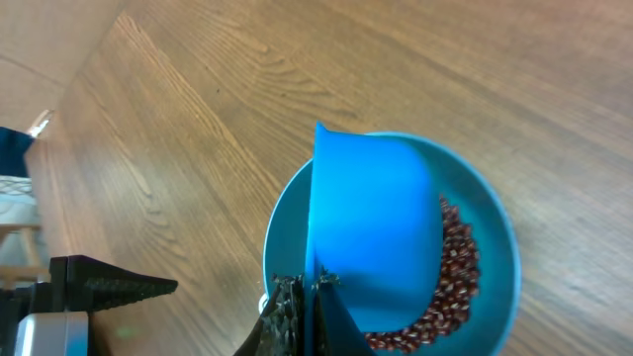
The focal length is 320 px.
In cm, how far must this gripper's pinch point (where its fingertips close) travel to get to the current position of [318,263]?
0.9

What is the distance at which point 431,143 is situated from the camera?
0.20 meters

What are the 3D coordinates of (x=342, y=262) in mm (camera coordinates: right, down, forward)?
(9, 27, 100)

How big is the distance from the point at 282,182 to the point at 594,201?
286 mm

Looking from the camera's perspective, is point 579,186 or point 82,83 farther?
point 82,83

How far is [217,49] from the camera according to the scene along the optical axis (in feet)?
1.66

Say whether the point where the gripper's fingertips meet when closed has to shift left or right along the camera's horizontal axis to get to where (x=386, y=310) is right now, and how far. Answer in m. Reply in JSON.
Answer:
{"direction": "right", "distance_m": 0.025}

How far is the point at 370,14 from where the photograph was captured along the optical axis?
0.38m

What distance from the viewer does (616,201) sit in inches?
9.15

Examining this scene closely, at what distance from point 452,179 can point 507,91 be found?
127 millimetres

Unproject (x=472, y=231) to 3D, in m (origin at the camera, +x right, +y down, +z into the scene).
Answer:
(0.114, 0.040, 0.231)

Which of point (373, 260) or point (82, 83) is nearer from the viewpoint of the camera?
point (373, 260)

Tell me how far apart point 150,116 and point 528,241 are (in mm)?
564

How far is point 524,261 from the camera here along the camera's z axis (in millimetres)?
249

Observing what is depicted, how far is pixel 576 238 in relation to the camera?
0.781 feet

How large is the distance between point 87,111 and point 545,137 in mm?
796

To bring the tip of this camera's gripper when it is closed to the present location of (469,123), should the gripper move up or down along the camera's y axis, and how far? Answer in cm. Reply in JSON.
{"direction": "up", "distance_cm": 8.5}

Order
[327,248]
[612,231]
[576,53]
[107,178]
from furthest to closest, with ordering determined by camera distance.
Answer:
1. [107,178]
2. [576,53]
3. [612,231]
4. [327,248]

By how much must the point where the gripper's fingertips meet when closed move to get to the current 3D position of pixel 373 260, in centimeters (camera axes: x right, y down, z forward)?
(1.9, -0.8, 0.9)

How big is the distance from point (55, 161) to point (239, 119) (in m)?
0.52

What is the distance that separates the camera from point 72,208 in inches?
23.83

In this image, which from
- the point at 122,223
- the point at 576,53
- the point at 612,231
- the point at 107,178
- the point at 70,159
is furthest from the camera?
the point at 70,159

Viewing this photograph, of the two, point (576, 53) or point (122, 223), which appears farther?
point (122, 223)

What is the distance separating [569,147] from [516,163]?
0.04 meters

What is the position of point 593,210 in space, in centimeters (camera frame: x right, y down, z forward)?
(20.9, 2.5, 23.7)

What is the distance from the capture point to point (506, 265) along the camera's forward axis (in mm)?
180

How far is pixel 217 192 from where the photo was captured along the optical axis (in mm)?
428
